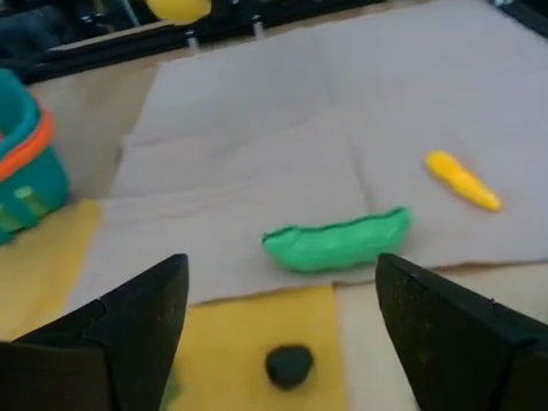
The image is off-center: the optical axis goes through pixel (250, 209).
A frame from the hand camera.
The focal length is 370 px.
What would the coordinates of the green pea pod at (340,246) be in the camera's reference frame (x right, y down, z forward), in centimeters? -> (5.5, 2.3, 22.7)
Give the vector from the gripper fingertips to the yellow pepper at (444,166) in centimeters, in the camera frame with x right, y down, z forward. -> (13.5, -5.2, 16.7)
